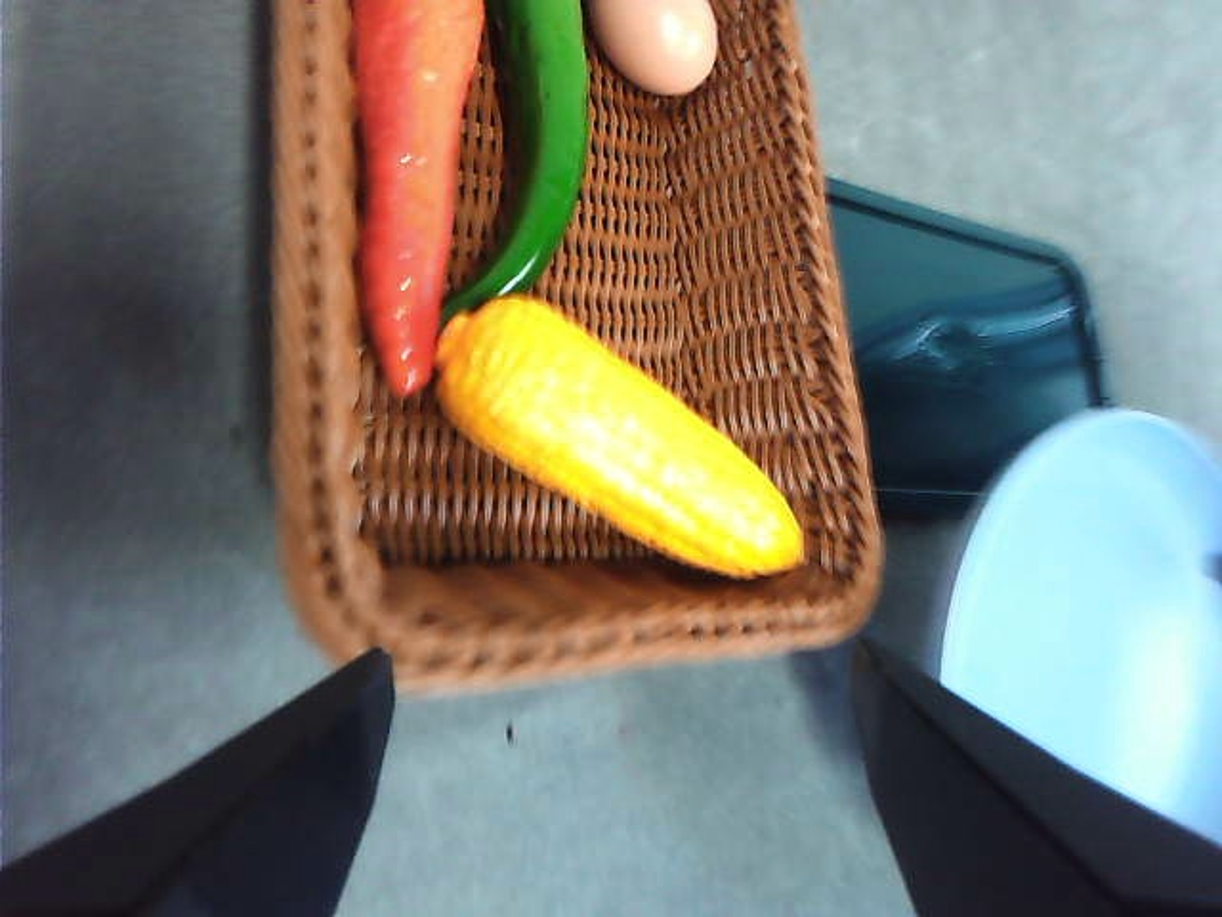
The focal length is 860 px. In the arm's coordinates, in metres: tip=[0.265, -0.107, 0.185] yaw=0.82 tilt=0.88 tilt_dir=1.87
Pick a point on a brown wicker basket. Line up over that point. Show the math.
Brown wicker basket: pixel (571, 631)
Going straight down, the gripper lands at: (340, 738)
Error right in the image ≈ 0.041 m
Error up in the image ≈ 0.025 m
Image right, in the arm's axes = (cos(yaw), sin(yaw)) = (cos(0.82), sin(0.82)) = (0.682, 0.731)
Image up, in the arm's axes = (-sin(yaw), cos(yaw)) = (-0.731, 0.682)
Move = error right · image right + error up · image up = 0.041 · (0.682, 0.731) + 0.025 · (-0.731, 0.682) = (0.010, 0.047) m
New position = tip + move = (0.265, -0.107) + (0.010, 0.047) = (0.275, -0.060) m
Length of the move = √(0.010² + 0.047²) = 0.048 m
Lined up before moving (within 0.02 m)? 0.048 ≥ 0.02, so no
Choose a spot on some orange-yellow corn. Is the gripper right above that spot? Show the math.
Orange-yellow corn: pixel (611, 447)
Going straight down, the gripper lands at: (340, 738)
Error right in the image ≈ 0.055 m
Error up in the image ≈ 0.082 m
Image right, in the arm's axes = (cos(yaw), sin(yaw)) = (cos(0.82), sin(0.82)) = (0.682, 0.731)
Image up, in the arm's axes = (-sin(yaw), cos(yaw)) = (-0.731, 0.682)
Move = error right · image right + error up · image up = 0.055 · (0.682, 0.731) + 0.082 · (-0.731, 0.682) = (-0.022, 0.096) m
New position = tip + move = (0.265, -0.107) + (-0.022, 0.096) = (0.243, -0.011) m
Length of the move = √((-0.022)² + 0.096²) = 0.098 m
Lined up (within 0.02 m)? 0.098 ≥ 0.02, so no
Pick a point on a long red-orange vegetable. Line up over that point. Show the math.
Long red-orange vegetable: pixel (413, 153)
Going straight down, the gripper lands at: (340, 738)
Error right in the image ≈ -0.011 m (measured in the arm's xy plane; from this camera angle, the point appears right of the landing spot)
Error up in the image ≈ 0.167 m
Image right, in the arm's axes = (cos(yaw), sin(yaw)) = (cos(0.82), sin(0.82)) = (0.682, 0.731)
Image up, in the arm's axes = (-sin(yaw), cos(yaw)) = (-0.731, 0.682)
Move = error right · image right + error up · image up = -0.011 · (0.682, 0.731) + 0.167 · (-0.731, 0.682) = (-0.130, 0.106) m
New position = tip + move = (0.265, -0.107) + (-0.130, 0.106) = (0.135, -0.001) m
Length of the move = √((-0.130)² + 0.106²) = 0.168 m
Lined up before moving (within 0.02 m)? 0.168 ≥ 0.02, so no
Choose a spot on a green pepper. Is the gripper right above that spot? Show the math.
Green pepper: pixel (545, 134)
Going straight down, the gripper lands at: (340, 738)
Error right in the image ≈ 0.032 m
Error up in the image ≈ 0.193 m
Image right, in the arm's axes = (cos(yaw), sin(yaw)) = (cos(0.82), sin(0.82)) = (0.682, 0.731)
Image up, in the arm's axes = (-sin(yaw), cos(yaw)) = (-0.731, 0.682)
Move = error right · image right + error up · image up = 0.032 · (0.682, 0.731) + 0.193 · (-0.731, 0.682) = (-0.119, 0.155) m
New position = tip + move = (0.265, -0.107) + (-0.119, 0.155) = (0.146, 0.048) m
Length of the move = √((-0.119)² + 0.155²) = 0.195 m
Lined up (within 0.02 m)? 0.195 ≥ 0.02, so no
